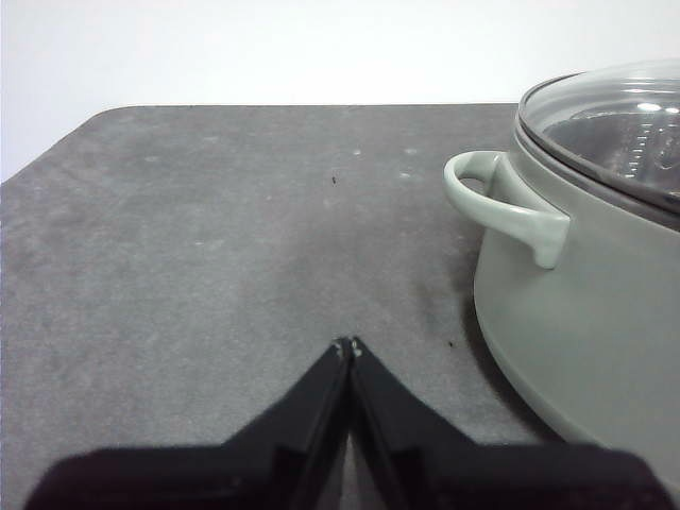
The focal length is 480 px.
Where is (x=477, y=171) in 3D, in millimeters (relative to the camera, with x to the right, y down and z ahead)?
(66, -43, 246)

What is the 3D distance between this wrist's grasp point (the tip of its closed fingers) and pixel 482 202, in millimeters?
100

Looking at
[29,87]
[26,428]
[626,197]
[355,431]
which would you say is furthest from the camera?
[29,87]

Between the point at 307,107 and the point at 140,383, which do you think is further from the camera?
the point at 307,107

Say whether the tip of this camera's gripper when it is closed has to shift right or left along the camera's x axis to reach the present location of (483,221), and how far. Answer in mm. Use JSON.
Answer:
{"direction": "right", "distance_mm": 57}

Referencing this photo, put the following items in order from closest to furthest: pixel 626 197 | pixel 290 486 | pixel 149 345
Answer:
pixel 290 486, pixel 626 197, pixel 149 345

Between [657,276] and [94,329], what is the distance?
0.31m

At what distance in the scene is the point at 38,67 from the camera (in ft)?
2.34

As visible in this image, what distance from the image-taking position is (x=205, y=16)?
27.12 inches

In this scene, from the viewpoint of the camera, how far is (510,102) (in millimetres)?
773

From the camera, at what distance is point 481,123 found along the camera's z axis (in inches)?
26.50

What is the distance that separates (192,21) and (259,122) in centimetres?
17.4

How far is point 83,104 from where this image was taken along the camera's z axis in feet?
2.45

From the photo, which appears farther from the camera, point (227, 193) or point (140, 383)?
point (227, 193)

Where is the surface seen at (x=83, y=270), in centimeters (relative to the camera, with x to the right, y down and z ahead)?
(-20.3, 1.1, 37.2)

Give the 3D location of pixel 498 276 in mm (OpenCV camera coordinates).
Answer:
(77, 11, 245)

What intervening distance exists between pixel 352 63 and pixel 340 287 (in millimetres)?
492

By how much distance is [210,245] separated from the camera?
402 millimetres

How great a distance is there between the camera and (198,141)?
0.61 metres

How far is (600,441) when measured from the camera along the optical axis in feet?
0.66

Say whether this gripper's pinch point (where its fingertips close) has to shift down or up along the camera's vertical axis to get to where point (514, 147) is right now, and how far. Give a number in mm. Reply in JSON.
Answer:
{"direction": "up", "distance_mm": 80}

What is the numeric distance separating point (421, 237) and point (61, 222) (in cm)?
32.2

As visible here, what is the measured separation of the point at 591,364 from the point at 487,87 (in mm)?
655

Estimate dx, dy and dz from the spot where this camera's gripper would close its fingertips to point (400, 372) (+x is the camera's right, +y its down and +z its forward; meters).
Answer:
(0.031, 0.042, 0.152)

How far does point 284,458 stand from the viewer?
0.06m

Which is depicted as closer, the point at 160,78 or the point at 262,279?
the point at 262,279

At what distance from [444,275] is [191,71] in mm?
557
